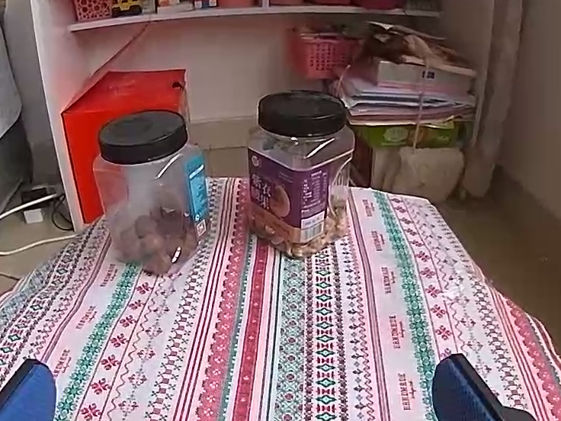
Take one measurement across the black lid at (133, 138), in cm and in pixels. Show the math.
Physical size: about 9.0 cm
Edge pixels: (99, 146), (186, 128)
Apparent size = sqrt((186 - 99)^2 + (146 - 128)^2) = 89 px
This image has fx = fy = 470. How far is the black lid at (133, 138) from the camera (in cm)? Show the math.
Distance from the camera = focal length * physical size / apparent size = 470 * 9.0 / 89 = 47.5 cm
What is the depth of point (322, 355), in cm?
41.5
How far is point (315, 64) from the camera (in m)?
1.157
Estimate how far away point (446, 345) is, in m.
0.406
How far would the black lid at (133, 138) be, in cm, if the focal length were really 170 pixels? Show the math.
Distance from the camera = focal length * physical size / apparent size = 170 * 9.0 / 89 = 17.2 cm
